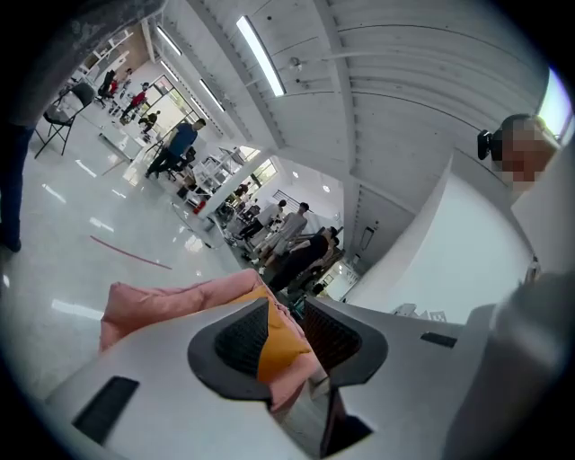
farther from lens, the pink armrest located at (170, 301) or the spot at (199, 292): The spot at (199, 292).
lens-to-cushion located at (279, 353) distance: 0.42 metres.
the spot at (384, 132) camera depth: 1.24 metres.
the spot at (372, 198) or the spot at (208, 181) farther away: The spot at (208, 181).
the spot at (303, 119) depth (from camera): 2.05 metres.
